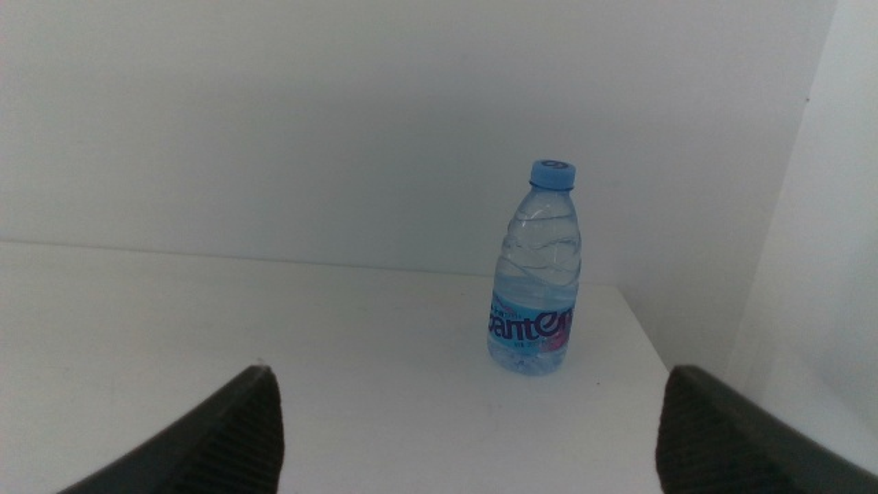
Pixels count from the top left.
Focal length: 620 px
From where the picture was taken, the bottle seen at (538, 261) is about 442 millimeters away.
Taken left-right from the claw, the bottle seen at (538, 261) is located 63 millimeters to the right.
